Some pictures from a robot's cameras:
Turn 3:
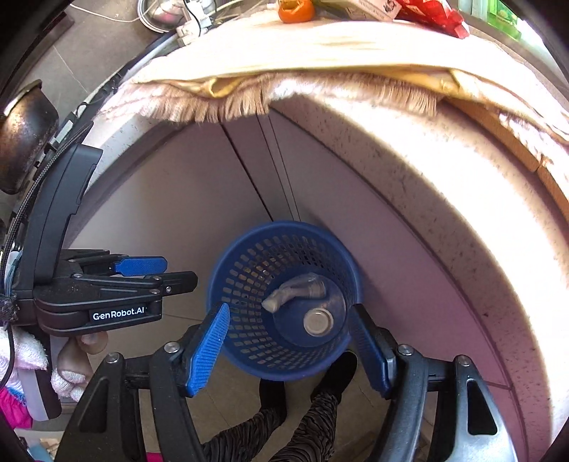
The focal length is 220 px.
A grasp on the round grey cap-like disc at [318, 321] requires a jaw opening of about 7 centimetres.
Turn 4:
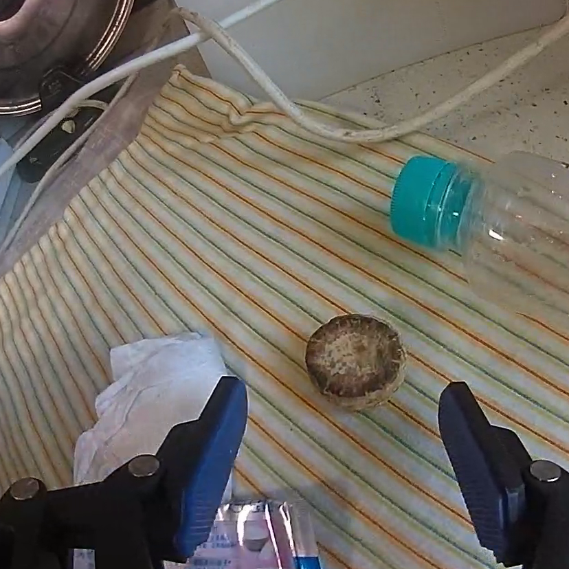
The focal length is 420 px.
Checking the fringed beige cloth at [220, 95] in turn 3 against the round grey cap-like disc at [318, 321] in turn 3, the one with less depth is the fringed beige cloth.
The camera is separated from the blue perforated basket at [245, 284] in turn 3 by 45 centimetres.
